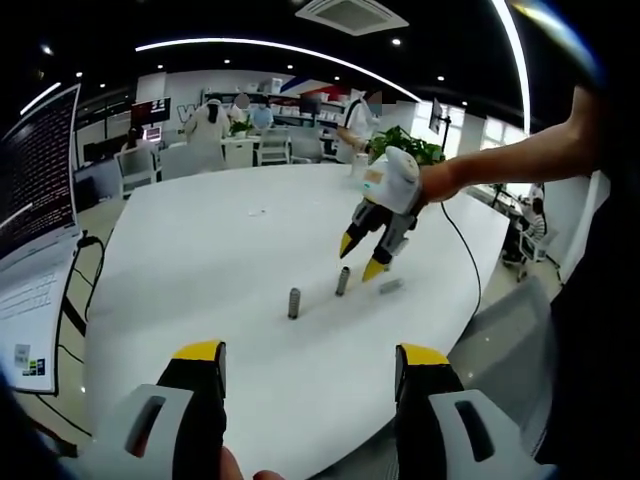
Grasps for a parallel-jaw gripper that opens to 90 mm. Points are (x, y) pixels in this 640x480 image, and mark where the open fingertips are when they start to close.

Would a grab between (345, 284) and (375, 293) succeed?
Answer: No

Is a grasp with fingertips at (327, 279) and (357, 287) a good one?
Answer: Yes

